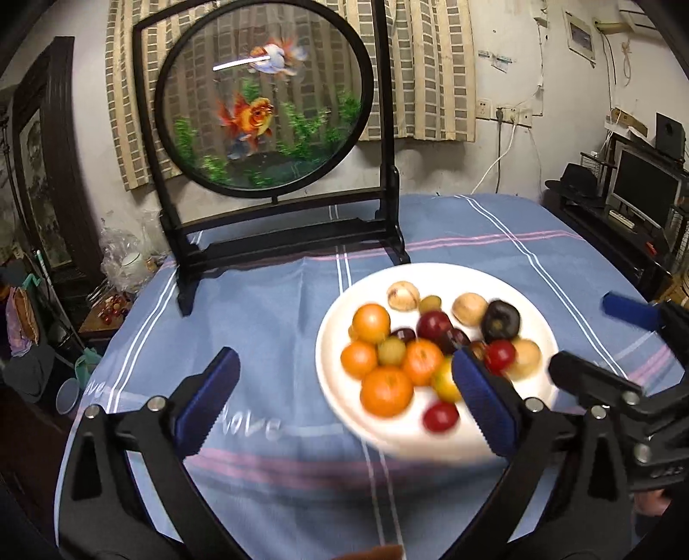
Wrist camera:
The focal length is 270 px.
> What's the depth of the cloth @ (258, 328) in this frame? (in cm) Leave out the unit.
30.6
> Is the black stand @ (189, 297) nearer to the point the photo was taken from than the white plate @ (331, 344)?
No.
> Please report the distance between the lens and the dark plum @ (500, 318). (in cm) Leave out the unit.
22.3
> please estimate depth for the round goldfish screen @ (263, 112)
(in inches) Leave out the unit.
11.3
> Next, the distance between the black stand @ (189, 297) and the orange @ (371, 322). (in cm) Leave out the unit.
29.1
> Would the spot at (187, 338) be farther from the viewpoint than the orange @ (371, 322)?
Yes.
